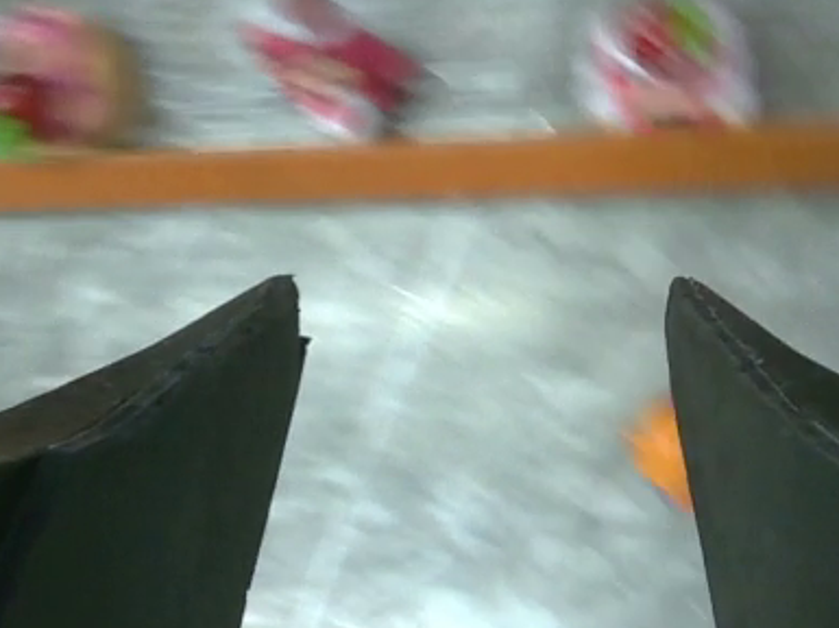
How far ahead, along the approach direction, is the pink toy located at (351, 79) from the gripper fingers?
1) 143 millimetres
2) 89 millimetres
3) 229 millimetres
1)
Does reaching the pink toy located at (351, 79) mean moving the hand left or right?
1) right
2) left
2)
